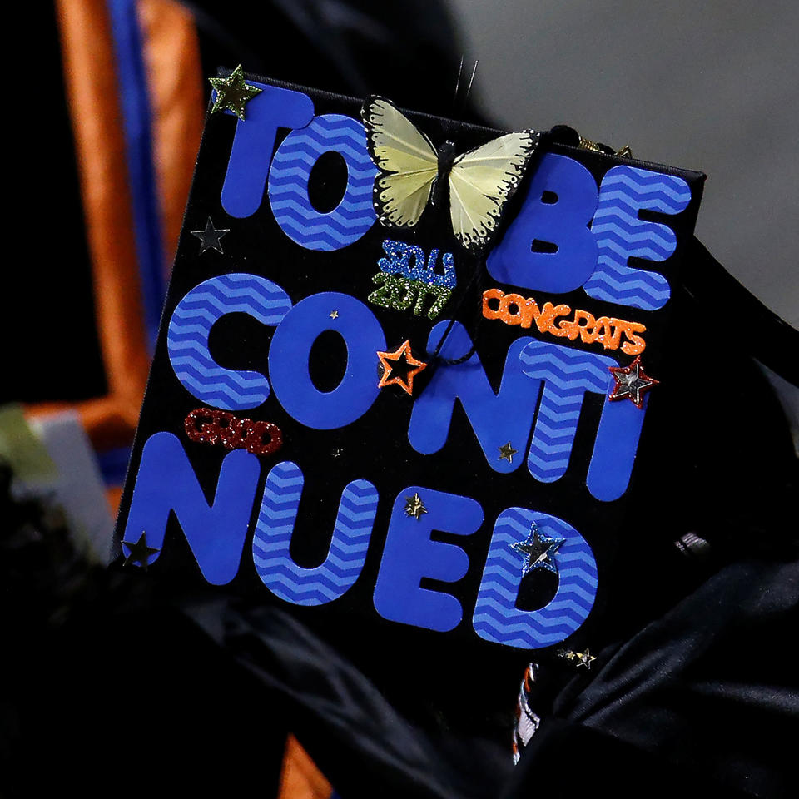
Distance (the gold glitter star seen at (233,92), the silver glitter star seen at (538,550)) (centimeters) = 26.4
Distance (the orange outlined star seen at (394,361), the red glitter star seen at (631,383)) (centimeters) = 11.3
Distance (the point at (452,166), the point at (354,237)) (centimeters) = 5.7
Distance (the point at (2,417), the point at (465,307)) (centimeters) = 28.4
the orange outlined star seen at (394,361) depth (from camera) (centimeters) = 56.1
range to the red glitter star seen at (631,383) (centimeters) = 55.7
